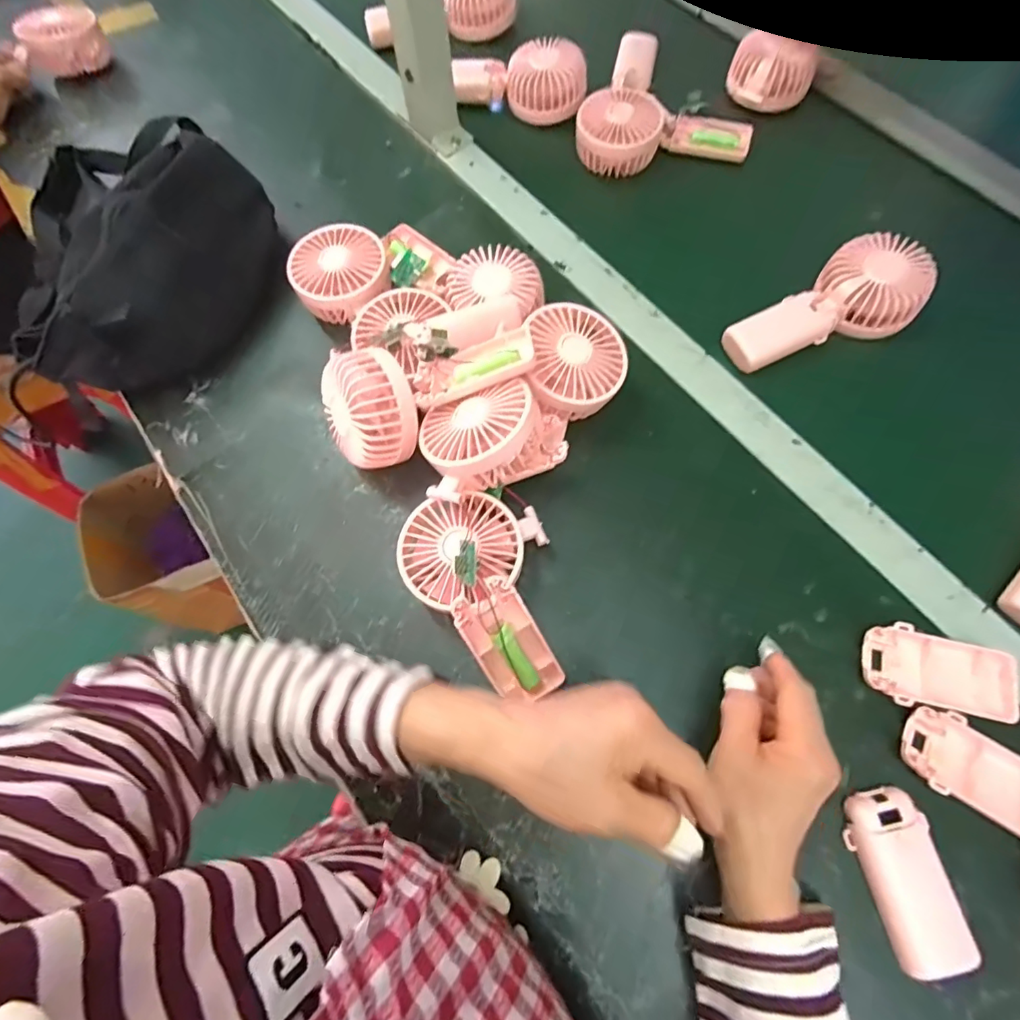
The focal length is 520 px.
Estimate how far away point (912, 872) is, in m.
0.315
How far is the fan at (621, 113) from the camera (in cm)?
57.4
